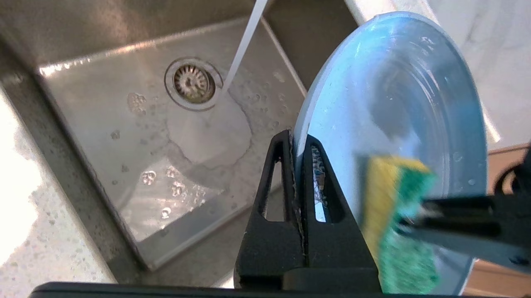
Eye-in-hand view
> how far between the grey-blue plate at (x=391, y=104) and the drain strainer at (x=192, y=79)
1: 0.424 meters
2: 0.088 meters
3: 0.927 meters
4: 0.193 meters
1
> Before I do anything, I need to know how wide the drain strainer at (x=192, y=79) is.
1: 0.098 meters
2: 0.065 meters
1
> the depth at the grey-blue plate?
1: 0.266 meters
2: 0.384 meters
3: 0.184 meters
3
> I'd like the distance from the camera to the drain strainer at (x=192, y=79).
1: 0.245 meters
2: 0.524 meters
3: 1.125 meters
2
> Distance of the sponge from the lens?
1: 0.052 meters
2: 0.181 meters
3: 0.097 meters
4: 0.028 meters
2
